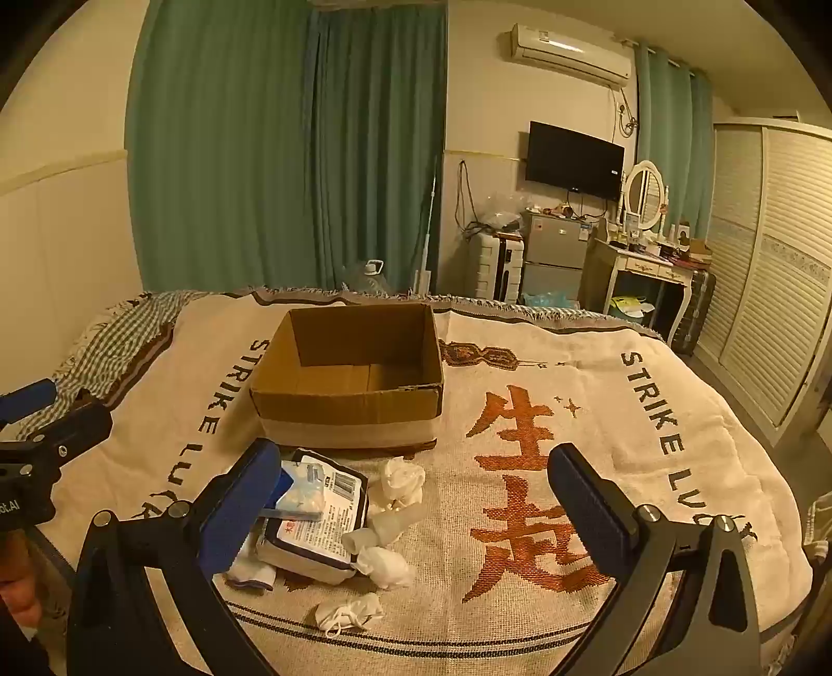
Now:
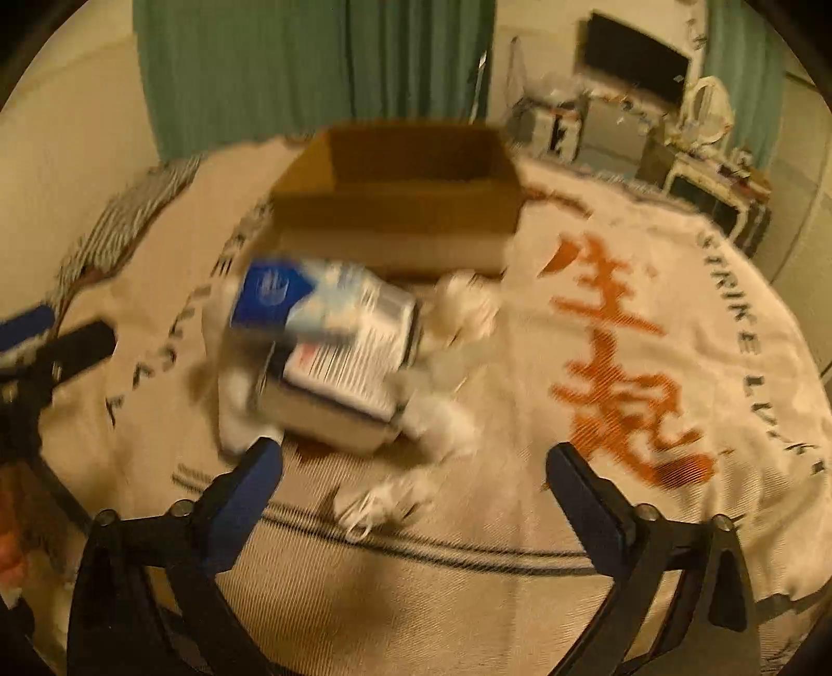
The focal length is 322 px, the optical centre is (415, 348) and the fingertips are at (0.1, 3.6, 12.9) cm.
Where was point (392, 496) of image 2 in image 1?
[354, 611]
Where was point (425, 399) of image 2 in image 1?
[371, 550]
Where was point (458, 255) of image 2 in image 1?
[396, 435]
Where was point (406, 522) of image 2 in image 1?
[365, 627]
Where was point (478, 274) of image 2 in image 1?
[406, 458]
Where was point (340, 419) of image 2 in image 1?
[315, 564]
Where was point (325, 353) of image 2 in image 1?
[302, 523]
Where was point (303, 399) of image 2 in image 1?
[289, 551]
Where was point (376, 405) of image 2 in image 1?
[339, 554]
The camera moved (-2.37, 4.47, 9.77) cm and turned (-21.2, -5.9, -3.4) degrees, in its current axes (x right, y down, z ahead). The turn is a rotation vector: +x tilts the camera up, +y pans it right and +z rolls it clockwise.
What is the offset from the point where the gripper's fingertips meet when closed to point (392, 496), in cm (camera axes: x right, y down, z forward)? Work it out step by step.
In image 1: (354, 611)
Lens distortion: too large to triangulate
Depth by eye ≈ 16.5 cm
Right of the camera ≈ -1.3 cm
Down from the camera ≈ 8.2 cm
Offset = (right, down, depth) − fingertips = (-1.3, 8.2, 16.5) − (0.1, 3.6, 12.9) = (-1.4, 4.6, 3.6) cm
Between the fingers? no
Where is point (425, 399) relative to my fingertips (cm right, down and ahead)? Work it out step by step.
In image 1: (371, 550)
Lens distortion: too large to triangulate
Depth by eye ≈ 17.6 cm
Right of the camera = (x − centre x) × depth / focal length = (425 − 415) × 17.6 / 322 = 0.5 cm
Down from the camera = (y − centre y) × depth / focal length = (399 − 348) × 17.6 / 322 = 2.8 cm
Offset = (right, down, depth) − fingertips = (0.5, 2.8, 17.6) − (0.1, 3.6, 12.9) = (0.4, -0.8, 4.7) cm
Between the fingers? no
